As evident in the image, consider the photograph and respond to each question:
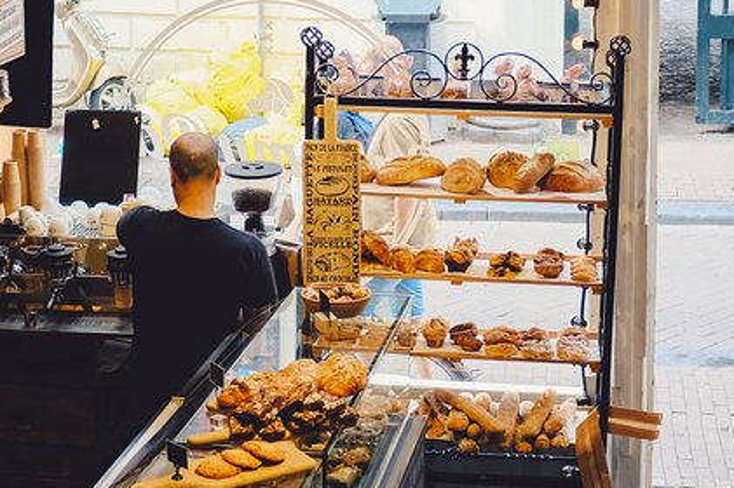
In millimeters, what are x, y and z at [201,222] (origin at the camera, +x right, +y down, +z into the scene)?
(-584, -77, 5569)

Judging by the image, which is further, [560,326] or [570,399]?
[560,326]

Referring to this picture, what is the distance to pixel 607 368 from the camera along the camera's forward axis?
6041mm

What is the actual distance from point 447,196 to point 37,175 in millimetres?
1966

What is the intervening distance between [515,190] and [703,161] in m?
7.54

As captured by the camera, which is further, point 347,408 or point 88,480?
point 88,480

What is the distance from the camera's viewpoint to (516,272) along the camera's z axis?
20.0 ft

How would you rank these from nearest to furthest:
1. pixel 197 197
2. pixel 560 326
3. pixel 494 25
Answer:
pixel 197 197 < pixel 494 25 < pixel 560 326

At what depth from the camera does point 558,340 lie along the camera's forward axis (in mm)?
6249

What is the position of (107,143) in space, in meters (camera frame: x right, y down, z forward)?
(-1.13, -0.44, 6.88)

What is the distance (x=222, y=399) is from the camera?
425 cm

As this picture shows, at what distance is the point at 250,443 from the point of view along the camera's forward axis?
391 centimetres

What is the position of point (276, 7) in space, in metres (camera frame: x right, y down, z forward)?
(-0.40, -1.04, 6.95)

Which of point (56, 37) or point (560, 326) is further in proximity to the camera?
point (560, 326)

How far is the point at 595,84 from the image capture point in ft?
19.6

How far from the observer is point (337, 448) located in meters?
4.29

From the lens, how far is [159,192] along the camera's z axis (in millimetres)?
6961

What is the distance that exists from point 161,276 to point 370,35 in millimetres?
1806

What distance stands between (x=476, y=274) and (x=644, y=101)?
93cm

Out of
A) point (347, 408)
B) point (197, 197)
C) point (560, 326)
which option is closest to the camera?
point (347, 408)

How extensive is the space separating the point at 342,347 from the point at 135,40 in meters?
2.76

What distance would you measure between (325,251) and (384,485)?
159 centimetres

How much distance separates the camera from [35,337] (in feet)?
20.8
